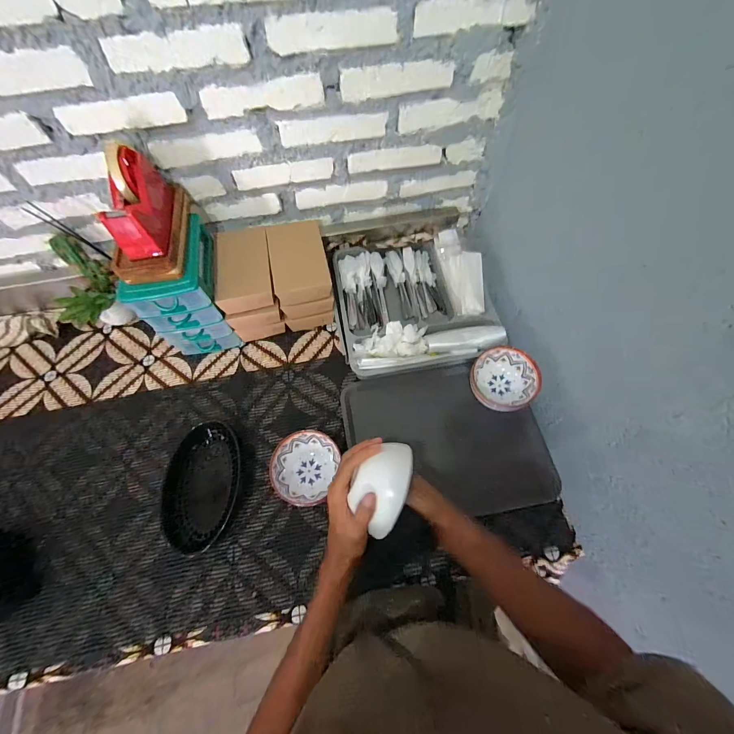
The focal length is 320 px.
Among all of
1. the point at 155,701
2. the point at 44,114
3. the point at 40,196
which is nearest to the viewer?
the point at 44,114

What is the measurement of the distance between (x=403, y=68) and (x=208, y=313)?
1.755ft

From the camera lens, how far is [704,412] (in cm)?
38.5

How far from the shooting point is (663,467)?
45.8 centimetres

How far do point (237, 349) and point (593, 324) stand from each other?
2.314 ft

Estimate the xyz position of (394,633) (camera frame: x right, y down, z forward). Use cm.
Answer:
(3.3, 31.8, 38.5)

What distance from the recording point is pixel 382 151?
626mm

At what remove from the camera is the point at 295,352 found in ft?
2.365

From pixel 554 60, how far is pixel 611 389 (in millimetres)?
529

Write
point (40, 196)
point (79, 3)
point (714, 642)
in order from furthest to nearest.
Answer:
point (40, 196), point (714, 642), point (79, 3)

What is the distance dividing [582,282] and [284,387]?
0.606 meters

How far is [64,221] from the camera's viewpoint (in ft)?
2.054

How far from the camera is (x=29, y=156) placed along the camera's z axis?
1.728 ft

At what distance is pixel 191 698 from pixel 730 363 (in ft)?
5.460

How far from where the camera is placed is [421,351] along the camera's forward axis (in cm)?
64.3

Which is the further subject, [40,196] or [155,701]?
[155,701]

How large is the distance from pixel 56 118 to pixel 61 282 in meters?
0.360

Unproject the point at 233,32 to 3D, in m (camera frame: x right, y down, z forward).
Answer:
(-0.185, -0.466, 0.448)

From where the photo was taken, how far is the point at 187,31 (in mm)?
438

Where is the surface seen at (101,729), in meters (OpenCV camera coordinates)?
(-0.846, 1.153, 1.025)

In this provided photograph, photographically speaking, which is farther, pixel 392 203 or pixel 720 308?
pixel 392 203

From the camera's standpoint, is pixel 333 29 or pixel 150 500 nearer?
pixel 333 29

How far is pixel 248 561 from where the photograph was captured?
54.5 centimetres
